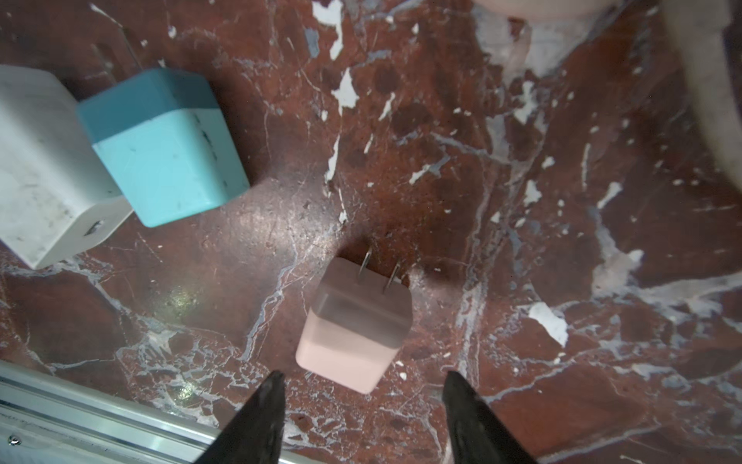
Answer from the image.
[request] Which direction, left or right, in the camera's frame, would you tell someone to slide the teal plug @ (164, 148) so it sits level with the gripper side to side?
[reply] right
[request] If someone looked at this image through the back of the sheet, on which side of the pink plug @ (353, 325) would they see the teal plug @ (164, 148), left or right?
[reply] right
